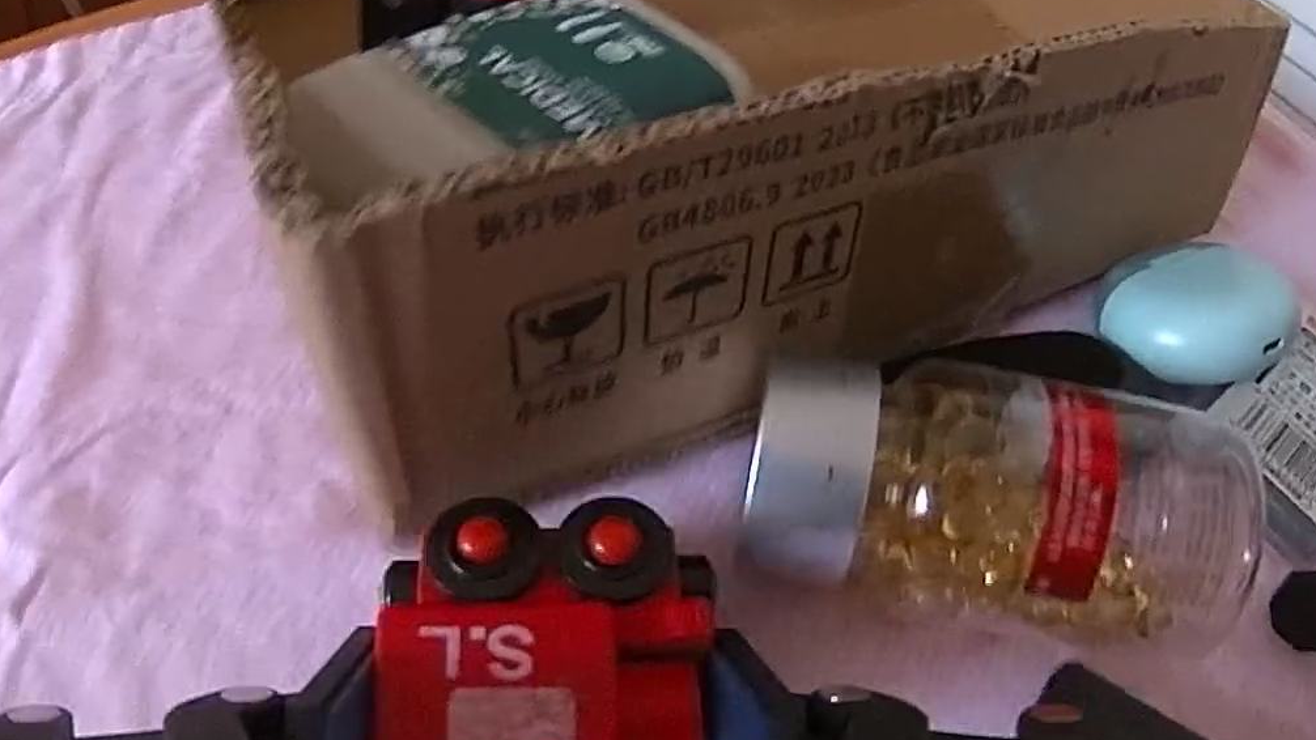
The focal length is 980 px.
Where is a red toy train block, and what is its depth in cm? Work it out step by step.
Location: (534, 659)
Opposite edges: (373, 661), (699, 665)
Size in pixels = sqrt((699 - 373)**2 + (665 - 661)**2) = 326 px
True size ~ 4.5 cm
Depth = focal length * true size / size in pixels = 980 * 4.5 / 326 = 13.5 cm
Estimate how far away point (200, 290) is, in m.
0.230
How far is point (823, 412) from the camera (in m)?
0.148
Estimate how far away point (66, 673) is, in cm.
16.2
